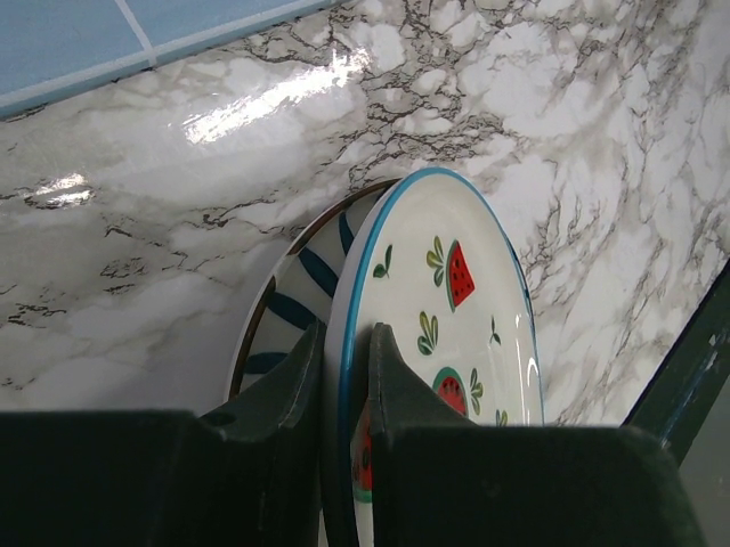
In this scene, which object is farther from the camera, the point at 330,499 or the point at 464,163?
the point at 464,163

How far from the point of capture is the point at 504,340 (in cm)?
23.7

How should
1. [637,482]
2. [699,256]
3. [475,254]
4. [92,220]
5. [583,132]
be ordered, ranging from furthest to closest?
[699,256]
[583,132]
[475,254]
[92,220]
[637,482]

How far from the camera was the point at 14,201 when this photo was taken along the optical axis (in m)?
0.136

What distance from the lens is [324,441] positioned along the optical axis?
0.342ft

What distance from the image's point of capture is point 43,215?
141 millimetres

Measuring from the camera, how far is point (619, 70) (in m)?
0.346

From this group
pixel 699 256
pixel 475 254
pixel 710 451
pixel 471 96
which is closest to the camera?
pixel 475 254

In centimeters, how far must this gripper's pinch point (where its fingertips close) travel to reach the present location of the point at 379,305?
1.6

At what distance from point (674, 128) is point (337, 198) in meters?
0.381

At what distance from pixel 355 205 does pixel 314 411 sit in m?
0.128

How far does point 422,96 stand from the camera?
0.755ft

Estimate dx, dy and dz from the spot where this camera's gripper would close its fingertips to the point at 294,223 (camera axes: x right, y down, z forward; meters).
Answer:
(-0.025, -0.042, 0.044)

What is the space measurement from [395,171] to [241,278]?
0.309ft

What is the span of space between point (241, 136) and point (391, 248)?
0.075m

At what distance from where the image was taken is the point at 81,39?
13.8cm

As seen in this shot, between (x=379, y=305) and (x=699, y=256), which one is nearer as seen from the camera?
(x=379, y=305)

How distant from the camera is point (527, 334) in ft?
0.832

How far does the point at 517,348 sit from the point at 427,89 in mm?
147

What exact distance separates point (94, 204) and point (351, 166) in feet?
0.350

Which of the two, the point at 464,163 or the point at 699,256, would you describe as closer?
the point at 464,163

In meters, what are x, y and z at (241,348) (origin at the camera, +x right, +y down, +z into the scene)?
(-0.050, 0.027, 0.175)

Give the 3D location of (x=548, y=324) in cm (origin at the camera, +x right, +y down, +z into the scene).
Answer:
(12.7, 3.2, 31.5)

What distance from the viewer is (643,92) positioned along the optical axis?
373mm

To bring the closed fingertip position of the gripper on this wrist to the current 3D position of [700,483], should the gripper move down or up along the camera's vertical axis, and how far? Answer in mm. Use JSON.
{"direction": "down", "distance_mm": 227}

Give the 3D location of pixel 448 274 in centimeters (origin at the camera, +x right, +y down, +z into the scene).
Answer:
(3.7, -0.2, 20.3)

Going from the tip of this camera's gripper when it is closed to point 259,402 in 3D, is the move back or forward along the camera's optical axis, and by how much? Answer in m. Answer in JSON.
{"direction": "back", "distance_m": 0.066}
